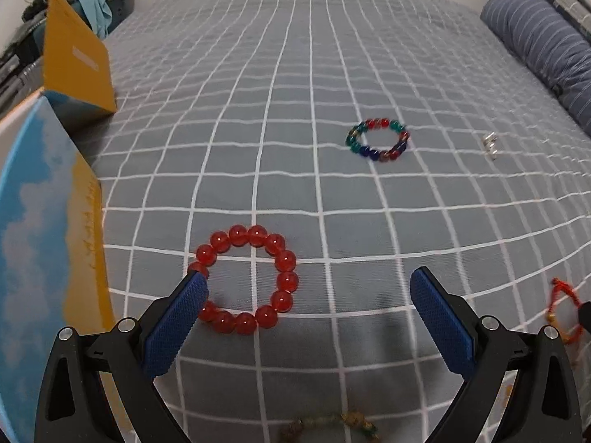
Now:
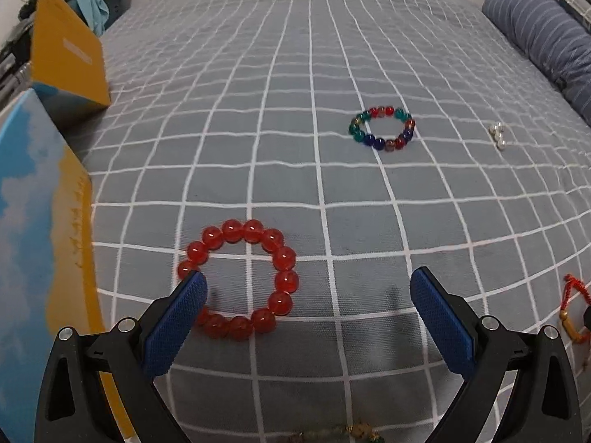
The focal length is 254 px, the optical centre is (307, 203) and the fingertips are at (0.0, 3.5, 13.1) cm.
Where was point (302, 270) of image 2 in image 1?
[302, 272]
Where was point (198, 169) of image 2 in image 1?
[206, 178]
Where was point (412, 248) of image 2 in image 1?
[403, 252]
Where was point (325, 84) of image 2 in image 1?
[325, 95]
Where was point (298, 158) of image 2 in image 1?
[299, 168]
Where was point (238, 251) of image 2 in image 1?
[243, 253]
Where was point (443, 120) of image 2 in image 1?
[437, 131]
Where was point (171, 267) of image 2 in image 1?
[181, 268]
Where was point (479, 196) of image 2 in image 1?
[469, 204]
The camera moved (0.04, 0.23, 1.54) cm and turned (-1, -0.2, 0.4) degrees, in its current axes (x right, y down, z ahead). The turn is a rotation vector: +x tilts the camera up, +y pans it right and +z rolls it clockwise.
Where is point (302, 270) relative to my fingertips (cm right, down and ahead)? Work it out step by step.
Match in image 1: (302, 272)
Lens distortion: small
Without the rotation = (302, 272) rotated by (1, 0.2, -0.4) degrees = (303, 267)
Parallax in y = 267 − 270 = -3 px, too small to triangulate
Depth ≈ 14.3 cm
Right of the camera = (x − centre x) × depth ÷ focal length = (302 − 307) × 14.3 ÷ 254 = -0.3 cm
Down from the camera = (y − centre y) × depth ÷ focal length = (270 − 203) × 14.3 ÷ 254 = 3.8 cm
Offset = (right, down, depth) − fingertips = (-0.3, 3.8, 14.3) − (0.0, 3.5, 13.1) = (-0.3, 0.3, 1.2) cm
Between the fingers? maybe
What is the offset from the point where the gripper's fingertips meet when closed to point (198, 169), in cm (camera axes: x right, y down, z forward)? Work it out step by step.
Match in image 1: (206, 178)
Lens distortion: small
Without the rotation = (206, 178) rotated by (1, 0.2, -0.4) degrees = (207, 174)
Parallax in x = 207 − 198 = 9 px, too small to triangulate
Depth ≈ 18.3 cm
Right of the camera ≈ -8.4 cm
Down from the camera ≈ -2.6 cm
Offset = (right, down, depth) − fingertips = (-8.4, -2.6, 18.3) − (0.0, 3.5, 13.1) = (-8.4, -6.1, 5.2) cm
Between the fingers? no
